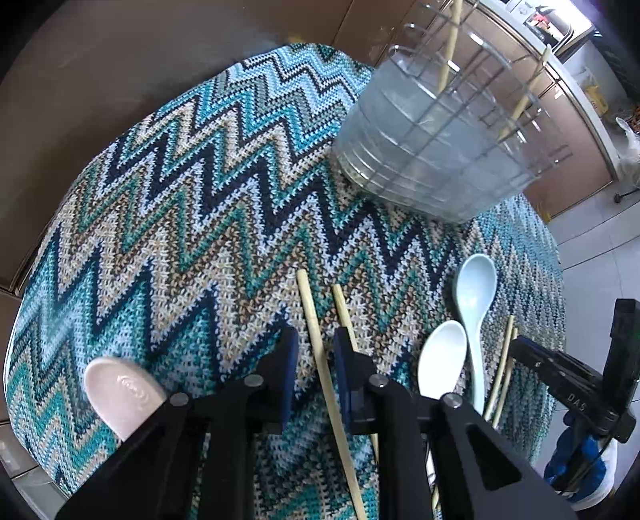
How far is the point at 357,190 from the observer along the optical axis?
172mm

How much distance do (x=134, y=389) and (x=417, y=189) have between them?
7.88 inches

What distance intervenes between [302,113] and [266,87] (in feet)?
0.17

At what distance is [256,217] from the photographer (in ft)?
0.47

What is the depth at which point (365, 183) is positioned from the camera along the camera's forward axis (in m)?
0.16

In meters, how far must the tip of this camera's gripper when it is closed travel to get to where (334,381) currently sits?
0.03

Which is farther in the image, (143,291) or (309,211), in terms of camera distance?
(309,211)

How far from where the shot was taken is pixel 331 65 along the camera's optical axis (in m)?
0.23

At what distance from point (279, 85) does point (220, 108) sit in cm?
7.4

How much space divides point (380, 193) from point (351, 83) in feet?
0.56

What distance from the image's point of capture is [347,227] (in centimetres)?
15.9

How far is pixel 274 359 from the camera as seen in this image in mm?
92

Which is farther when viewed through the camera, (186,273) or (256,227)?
(256,227)

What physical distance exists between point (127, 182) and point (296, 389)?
0.17 metres

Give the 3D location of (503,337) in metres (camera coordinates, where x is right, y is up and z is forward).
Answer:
(0.181, -0.065, 0.180)

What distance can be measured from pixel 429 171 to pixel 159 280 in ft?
0.56

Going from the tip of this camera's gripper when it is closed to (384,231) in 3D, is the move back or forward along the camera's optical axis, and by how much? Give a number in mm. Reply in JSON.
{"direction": "forward", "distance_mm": 37}

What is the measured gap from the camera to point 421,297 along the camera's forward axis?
161mm

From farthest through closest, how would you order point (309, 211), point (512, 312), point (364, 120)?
1. point (512, 312)
2. point (309, 211)
3. point (364, 120)

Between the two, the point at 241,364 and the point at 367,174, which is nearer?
the point at 241,364

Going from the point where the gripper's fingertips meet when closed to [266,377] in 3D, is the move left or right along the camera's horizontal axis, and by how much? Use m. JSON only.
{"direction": "left", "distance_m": 0.018}

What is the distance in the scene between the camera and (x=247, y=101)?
0.551ft

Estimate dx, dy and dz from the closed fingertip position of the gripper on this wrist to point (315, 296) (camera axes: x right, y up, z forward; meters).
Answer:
(0.000, 0.019, 0.009)

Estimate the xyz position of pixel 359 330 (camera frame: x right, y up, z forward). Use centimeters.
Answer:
(2.6, -3.6, 14.1)

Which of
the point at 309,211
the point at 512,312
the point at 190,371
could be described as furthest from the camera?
the point at 512,312

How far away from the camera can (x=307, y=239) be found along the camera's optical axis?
0.484 feet

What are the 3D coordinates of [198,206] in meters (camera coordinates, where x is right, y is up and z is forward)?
(-0.071, 0.038, 0.132)
